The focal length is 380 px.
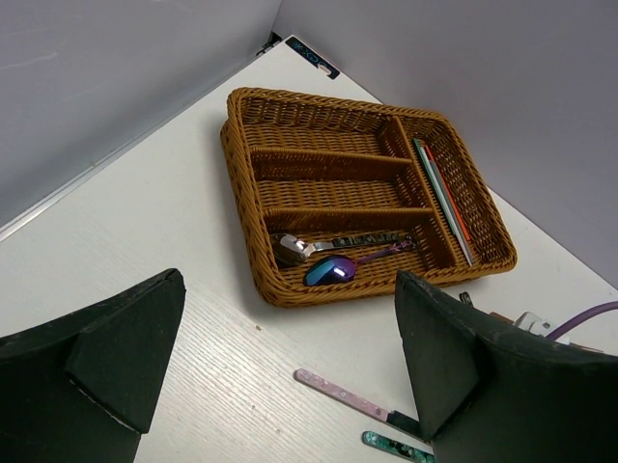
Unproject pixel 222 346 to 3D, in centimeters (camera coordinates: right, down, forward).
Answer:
(-8.2, 11.6, 39.3)

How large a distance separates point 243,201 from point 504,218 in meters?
0.497

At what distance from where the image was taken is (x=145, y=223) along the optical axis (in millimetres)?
422

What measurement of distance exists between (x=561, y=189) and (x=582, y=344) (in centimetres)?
26.1

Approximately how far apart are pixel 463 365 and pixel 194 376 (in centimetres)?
33.7

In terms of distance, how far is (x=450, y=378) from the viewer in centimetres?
9.2

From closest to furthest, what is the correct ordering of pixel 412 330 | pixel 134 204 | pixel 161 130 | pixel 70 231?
pixel 412 330 → pixel 70 231 → pixel 134 204 → pixel 161 130

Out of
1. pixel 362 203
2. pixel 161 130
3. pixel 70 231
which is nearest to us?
pixel 70 231

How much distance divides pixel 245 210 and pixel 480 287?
38.1cm

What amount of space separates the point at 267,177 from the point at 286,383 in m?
0.256

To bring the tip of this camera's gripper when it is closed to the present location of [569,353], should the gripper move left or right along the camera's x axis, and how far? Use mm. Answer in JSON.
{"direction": "right", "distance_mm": 53}

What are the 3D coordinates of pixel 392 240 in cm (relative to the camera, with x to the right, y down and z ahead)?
(12.9, 0.8, 53.8)

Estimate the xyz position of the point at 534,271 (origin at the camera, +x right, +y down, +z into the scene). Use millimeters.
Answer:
(402, 63, 648)

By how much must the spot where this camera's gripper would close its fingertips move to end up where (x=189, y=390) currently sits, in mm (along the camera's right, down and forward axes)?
(-102, 133, 213)

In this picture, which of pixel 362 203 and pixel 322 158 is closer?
pixel 322 158

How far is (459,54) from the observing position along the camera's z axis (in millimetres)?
588

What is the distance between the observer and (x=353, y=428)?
40.6 cm

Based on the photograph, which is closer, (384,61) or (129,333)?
(129,333)

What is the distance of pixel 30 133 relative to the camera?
14.02 inches

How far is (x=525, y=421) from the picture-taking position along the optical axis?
62 mm

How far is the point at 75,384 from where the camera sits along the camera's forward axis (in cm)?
8.0

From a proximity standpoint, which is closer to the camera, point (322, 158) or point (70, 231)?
point (70, 231)

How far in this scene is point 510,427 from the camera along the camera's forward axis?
66 mm

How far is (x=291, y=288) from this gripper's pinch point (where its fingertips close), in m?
0.236

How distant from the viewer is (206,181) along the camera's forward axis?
1.565 feet

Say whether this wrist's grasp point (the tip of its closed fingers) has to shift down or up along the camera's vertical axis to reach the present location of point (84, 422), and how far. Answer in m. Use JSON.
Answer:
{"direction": "down", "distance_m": 0.025}

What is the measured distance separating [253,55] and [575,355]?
75.2cm
